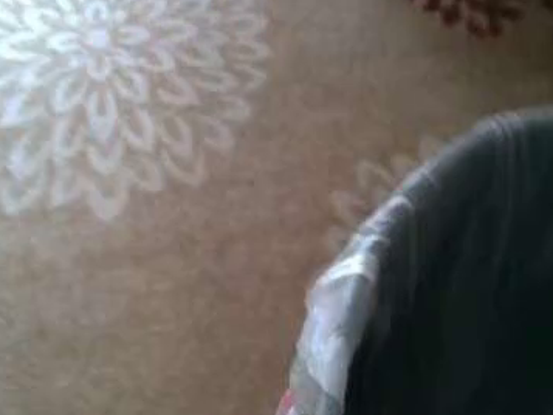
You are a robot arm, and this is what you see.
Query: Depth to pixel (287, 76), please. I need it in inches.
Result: 25.7 in
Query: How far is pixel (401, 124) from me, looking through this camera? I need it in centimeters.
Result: 64.1 cm
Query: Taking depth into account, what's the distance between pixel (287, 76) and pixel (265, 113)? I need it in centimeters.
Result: 6.1 cm
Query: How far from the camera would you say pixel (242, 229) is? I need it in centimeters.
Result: 53.0 cm
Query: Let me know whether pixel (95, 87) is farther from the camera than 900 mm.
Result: no
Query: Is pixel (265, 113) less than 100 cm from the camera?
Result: yes
